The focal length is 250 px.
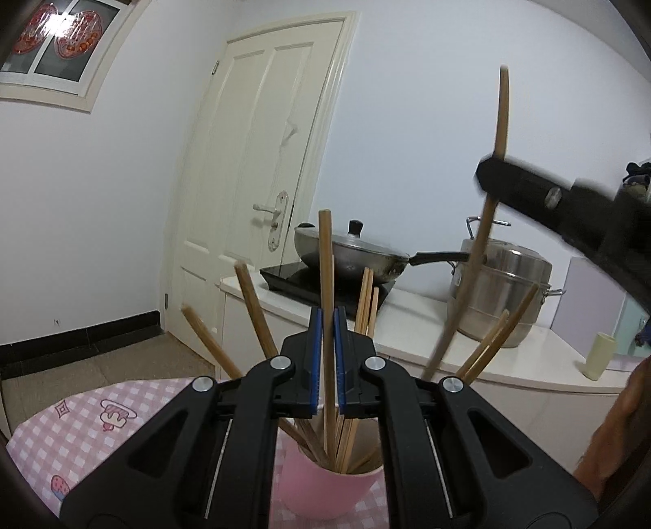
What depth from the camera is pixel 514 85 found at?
653mm

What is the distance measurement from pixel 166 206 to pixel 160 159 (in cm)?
29.3

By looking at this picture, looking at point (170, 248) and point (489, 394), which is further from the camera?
point (170, 248)

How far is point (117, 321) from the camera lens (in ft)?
3.54

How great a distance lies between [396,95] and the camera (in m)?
0.84

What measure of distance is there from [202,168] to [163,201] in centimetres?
36.2

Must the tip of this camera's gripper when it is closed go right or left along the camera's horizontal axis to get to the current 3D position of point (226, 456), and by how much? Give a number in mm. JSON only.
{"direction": "left", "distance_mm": 23}

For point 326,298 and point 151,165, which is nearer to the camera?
point 326,298

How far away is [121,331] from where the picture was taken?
1.10m

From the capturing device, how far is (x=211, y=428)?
2.12 inches

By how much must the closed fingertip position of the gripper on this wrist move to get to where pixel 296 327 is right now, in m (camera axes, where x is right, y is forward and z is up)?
(-0.060, 0.339, -0.112)

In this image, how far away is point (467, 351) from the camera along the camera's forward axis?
1.393 feet

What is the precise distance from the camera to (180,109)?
1163mm

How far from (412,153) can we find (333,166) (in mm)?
306

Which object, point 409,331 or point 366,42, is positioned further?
point 366,42

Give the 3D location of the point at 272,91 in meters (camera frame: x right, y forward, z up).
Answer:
(-0.271, 1.028, 0.775)

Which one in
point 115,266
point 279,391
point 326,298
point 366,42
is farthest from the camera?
point 115,266

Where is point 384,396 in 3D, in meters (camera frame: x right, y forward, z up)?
(0.016, 0.063, -0.042)

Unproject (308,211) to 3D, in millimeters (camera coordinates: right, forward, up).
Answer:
(-78, 979, 155)

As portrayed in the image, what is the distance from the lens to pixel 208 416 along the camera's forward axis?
54 millimetres

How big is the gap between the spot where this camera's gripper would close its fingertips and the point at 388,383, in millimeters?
66

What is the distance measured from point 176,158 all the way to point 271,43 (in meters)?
0.89

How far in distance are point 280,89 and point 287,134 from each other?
27.2cm

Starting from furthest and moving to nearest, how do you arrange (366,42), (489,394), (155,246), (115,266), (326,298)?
(155,246)
(115,266)
(366,42)
(489,394)
(326,298)

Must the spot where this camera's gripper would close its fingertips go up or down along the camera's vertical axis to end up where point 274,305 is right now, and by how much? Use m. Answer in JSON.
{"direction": "down", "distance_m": 0.073}

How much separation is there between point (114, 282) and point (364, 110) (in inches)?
61.62

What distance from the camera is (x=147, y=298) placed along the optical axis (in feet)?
4.24
